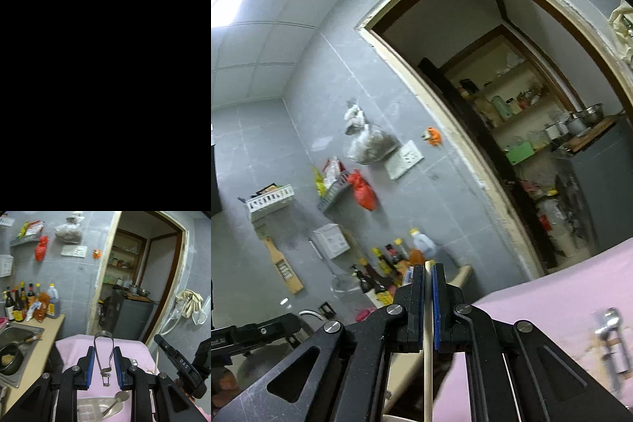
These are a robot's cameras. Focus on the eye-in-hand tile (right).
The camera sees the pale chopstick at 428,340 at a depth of 0.09 m.
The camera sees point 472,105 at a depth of 1.70 m.
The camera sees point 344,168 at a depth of 0.95 m.
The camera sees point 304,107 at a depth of 0.97 m.
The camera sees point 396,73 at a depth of 0.66 m.
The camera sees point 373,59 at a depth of 0.67 m.
